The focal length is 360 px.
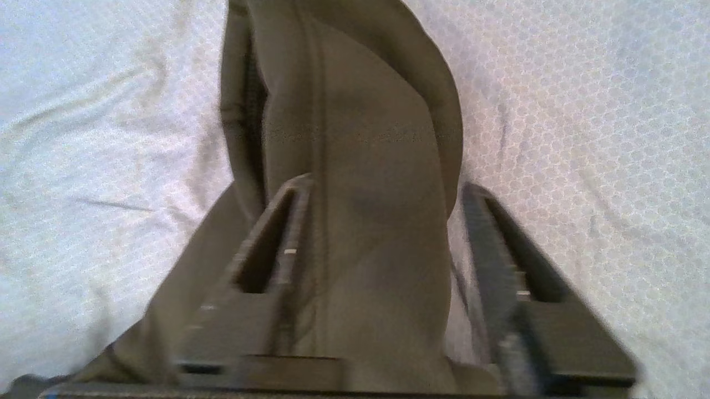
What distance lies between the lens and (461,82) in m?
0.273

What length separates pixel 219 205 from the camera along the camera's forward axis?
29.4 centimetres

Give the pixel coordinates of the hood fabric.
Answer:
(355,166)

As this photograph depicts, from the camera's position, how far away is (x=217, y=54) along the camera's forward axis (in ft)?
1.080
